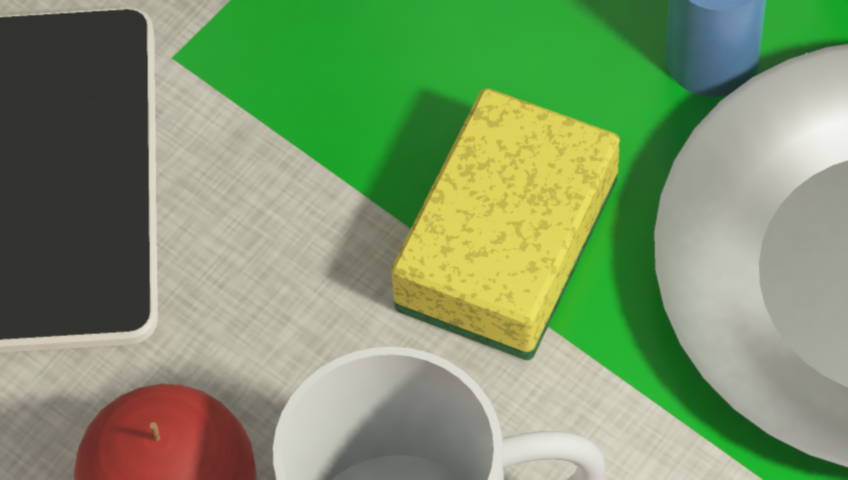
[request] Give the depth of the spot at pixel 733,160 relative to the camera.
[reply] 1181 mm.
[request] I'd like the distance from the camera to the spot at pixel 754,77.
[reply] 1190 mm.
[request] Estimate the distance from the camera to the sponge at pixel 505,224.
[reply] 1149 mm.
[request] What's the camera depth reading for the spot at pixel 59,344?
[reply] 1162 mm.
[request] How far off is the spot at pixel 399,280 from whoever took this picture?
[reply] 1145 mm.
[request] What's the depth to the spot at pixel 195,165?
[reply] 1205 mm.
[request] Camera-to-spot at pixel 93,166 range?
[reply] 1197 mm.
